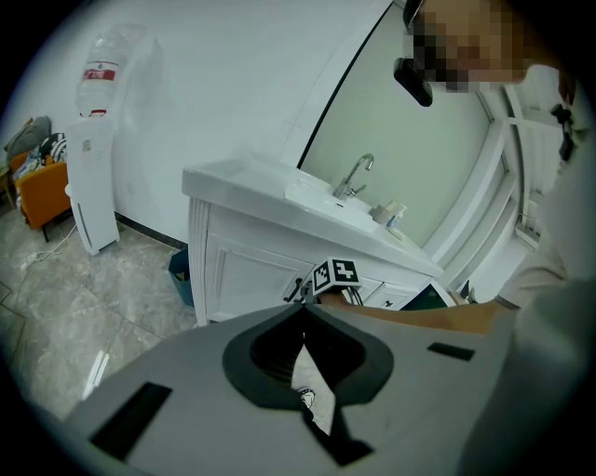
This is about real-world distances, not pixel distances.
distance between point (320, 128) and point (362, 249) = 74.5 cm
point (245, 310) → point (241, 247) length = 31.3 cm
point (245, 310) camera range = 48.6 cm
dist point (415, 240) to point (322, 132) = 132.6 cm
